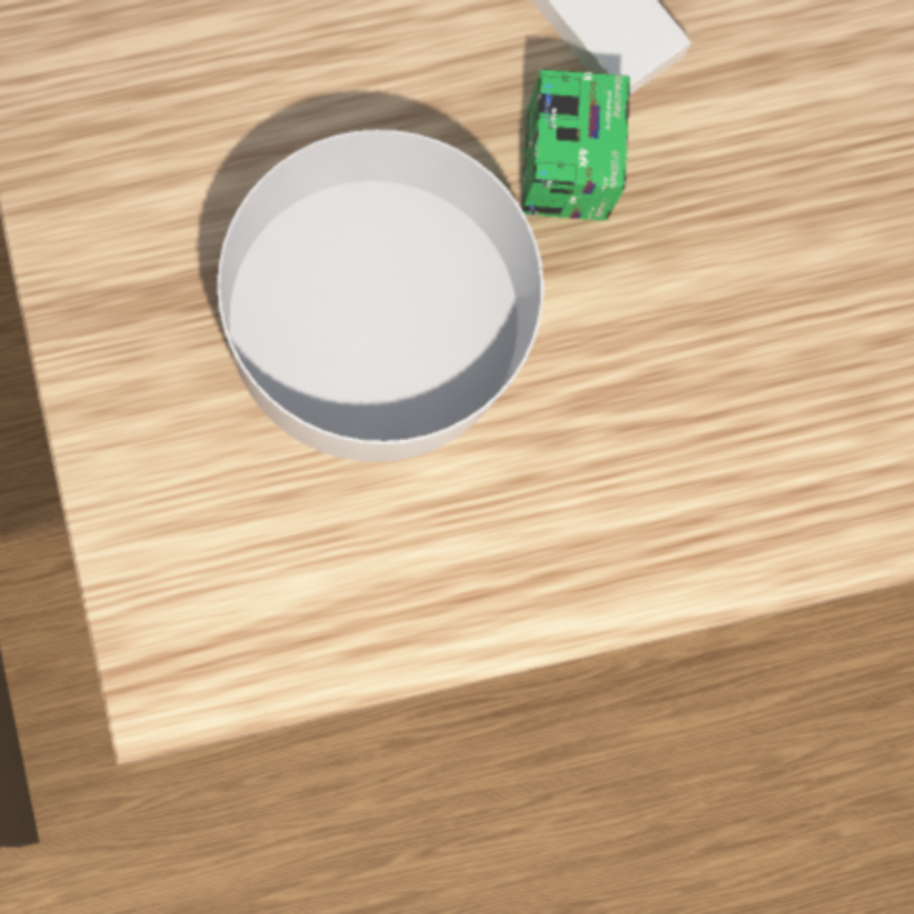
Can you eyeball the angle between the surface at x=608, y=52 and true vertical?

89°.

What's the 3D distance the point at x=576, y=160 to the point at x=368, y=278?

14 cm.

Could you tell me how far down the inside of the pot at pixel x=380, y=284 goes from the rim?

7 cm.

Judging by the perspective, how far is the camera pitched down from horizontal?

77°.

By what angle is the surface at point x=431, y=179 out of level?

86°.

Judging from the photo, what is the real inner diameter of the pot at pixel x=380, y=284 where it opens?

17 cm.

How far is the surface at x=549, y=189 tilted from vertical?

1°.

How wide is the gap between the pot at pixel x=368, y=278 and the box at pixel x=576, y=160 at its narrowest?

2 cm.

